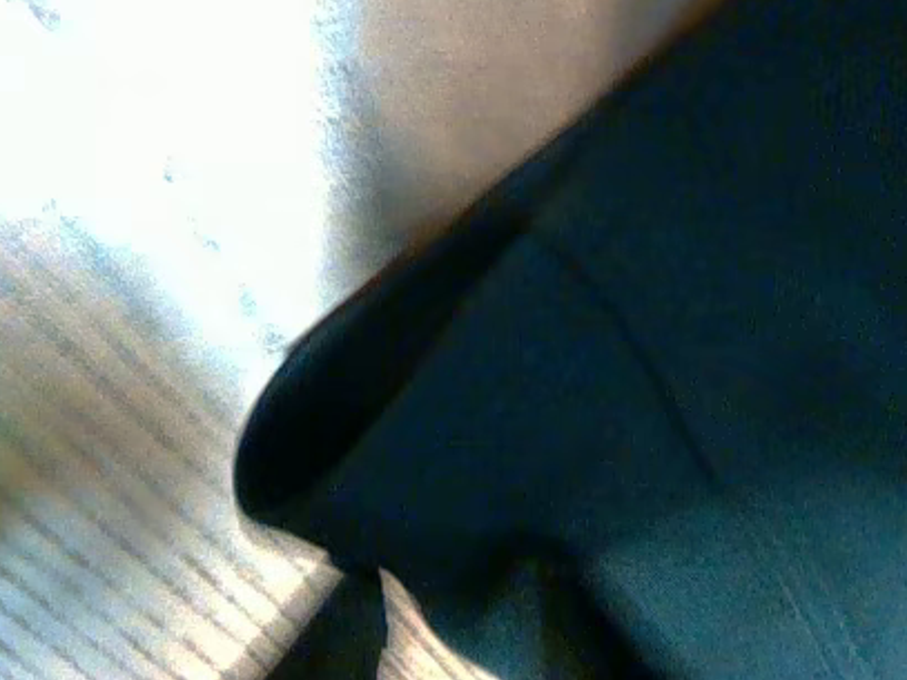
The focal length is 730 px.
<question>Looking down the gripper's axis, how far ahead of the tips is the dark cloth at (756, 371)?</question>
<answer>~0.9 cm</answer>
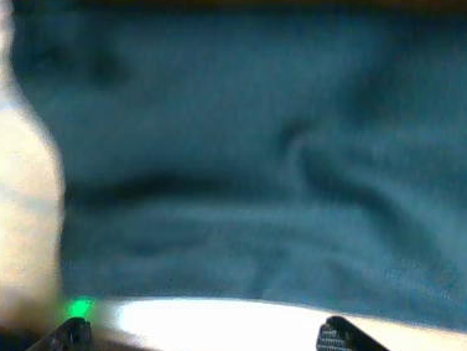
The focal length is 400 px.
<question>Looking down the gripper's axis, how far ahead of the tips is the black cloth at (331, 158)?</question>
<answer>~4.8 cm</answer>
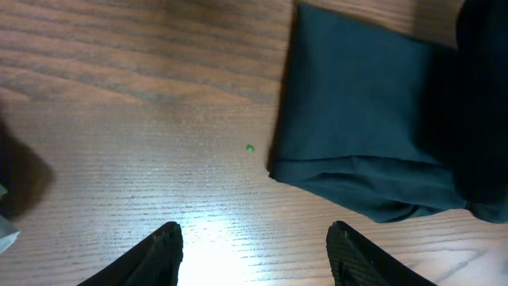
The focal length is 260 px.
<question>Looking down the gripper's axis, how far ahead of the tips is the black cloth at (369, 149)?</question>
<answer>~15.7 cm</answer>
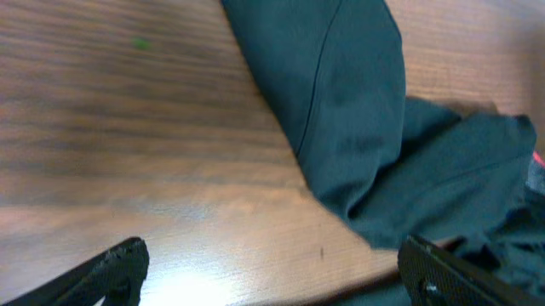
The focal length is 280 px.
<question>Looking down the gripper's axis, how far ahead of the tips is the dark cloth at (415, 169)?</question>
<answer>~12.9 cm</answer>
